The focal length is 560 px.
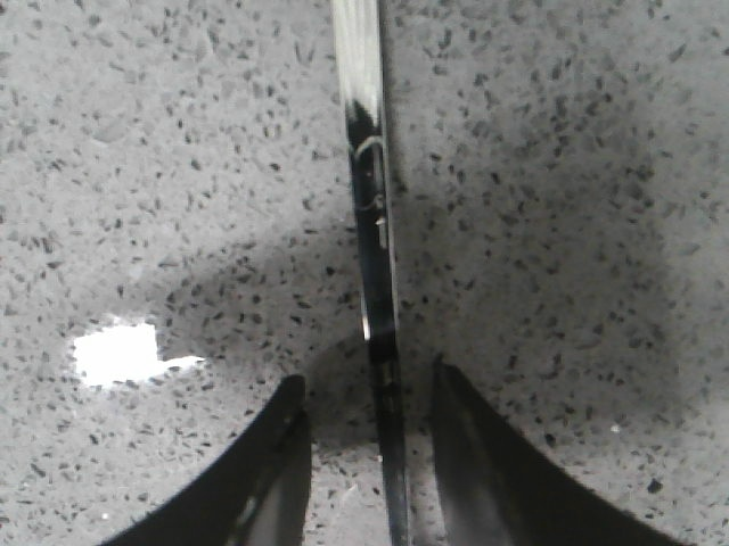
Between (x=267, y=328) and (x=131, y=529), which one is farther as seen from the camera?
(x=267, y=328)

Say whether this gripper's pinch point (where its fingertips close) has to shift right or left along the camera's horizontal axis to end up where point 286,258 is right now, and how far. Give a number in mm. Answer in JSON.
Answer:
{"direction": "left", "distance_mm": 19}

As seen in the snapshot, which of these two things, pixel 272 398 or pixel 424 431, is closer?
pixel 272 398

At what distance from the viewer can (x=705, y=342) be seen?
0.12 m

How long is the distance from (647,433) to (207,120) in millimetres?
118

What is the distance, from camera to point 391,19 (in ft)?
0.36

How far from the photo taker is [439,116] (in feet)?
0.37

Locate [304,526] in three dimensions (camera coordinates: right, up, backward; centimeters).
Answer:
(-1.0, -4.6, -9.7)

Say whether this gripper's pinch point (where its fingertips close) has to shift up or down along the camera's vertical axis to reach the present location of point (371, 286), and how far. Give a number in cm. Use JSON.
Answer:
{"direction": "up", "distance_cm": 2.6}

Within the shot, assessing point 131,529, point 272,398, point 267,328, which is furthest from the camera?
point 267,328

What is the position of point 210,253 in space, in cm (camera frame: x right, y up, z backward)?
(-3.2, 0.1, -12.0)

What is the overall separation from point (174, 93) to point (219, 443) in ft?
0.25

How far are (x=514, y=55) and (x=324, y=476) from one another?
0.329 feet

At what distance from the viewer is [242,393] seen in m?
0.13

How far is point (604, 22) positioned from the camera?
4.35 inches

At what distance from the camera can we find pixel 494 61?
11.2 centimetres

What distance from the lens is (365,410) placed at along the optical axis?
0.13m

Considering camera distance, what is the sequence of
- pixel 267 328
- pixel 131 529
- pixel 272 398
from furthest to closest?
pixel 267 328 → pixel 272 398 → pixel 131 529

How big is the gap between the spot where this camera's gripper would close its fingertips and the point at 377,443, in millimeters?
16

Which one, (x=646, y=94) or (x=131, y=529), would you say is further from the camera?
(x=646, y=94)

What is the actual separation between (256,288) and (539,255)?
61 mm

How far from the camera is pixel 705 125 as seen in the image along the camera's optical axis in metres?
0.11

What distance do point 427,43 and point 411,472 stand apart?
0.09 meters

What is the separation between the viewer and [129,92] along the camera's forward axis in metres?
0.11

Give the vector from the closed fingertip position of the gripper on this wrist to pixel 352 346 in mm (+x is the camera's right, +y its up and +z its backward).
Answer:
(-5, 13, -8)

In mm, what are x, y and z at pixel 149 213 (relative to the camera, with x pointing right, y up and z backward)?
(-44, 10, -118)

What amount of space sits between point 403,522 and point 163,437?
5.9 centimetres
